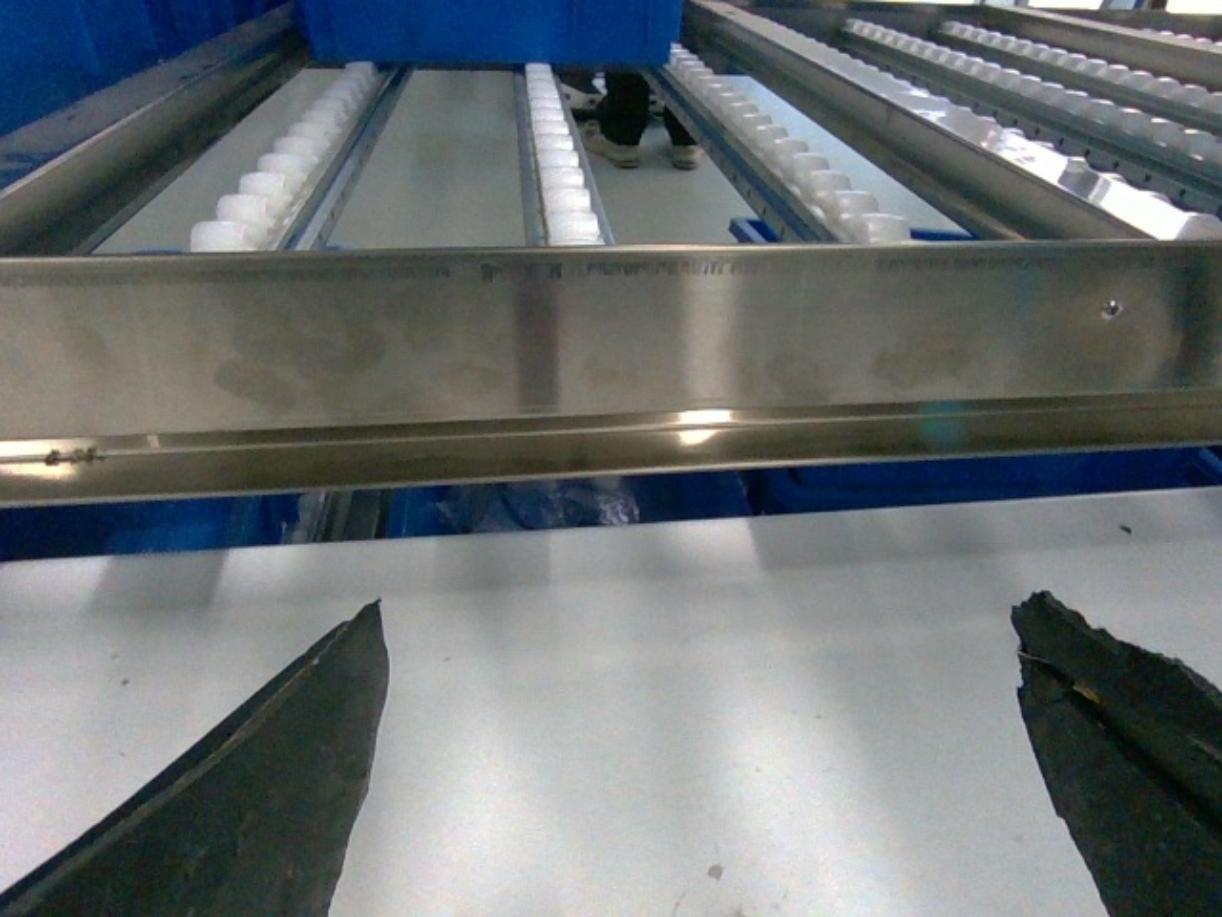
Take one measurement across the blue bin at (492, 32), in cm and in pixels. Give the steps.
Physical size ≈ 32.3 cm
Endpoints: (306, 32), (678, 32)
Size in pixels = 678 - 306 = 372 px
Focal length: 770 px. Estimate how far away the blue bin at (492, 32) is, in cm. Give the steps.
Depth = focal length · physical size / size in pixels = 770 · 32.3 / 372 = 66.9 cm
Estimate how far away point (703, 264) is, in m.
0.259
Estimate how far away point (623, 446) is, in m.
0.304
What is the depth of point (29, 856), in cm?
27.2
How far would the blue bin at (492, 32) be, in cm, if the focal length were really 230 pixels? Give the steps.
Depth = focal length · physical size / size in pixels = 230 · 32.3 / 372 = 20.0 cm
